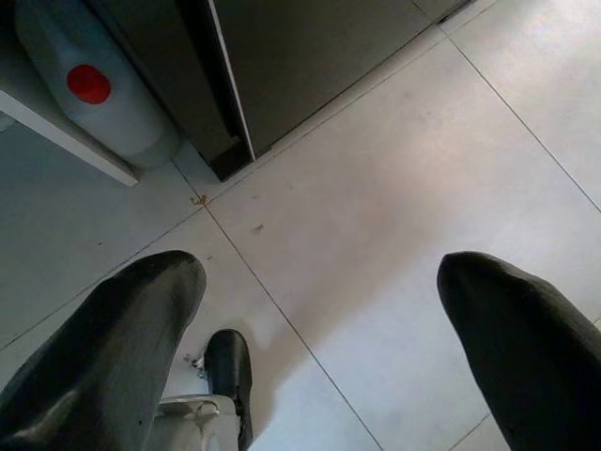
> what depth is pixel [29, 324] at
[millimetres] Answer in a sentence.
It's about 660 mm away.
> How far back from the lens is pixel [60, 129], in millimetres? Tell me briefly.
Roughly 460 mm.
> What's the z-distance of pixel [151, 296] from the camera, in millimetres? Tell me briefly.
Estimated at 75 mm.
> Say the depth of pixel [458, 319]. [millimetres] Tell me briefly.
Depth: 94 mm.
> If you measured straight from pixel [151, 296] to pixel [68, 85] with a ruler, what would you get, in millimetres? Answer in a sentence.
The distance is about 495 mm.
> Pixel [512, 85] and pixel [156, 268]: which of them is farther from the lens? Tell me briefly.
Farther: pixel [512, 85]
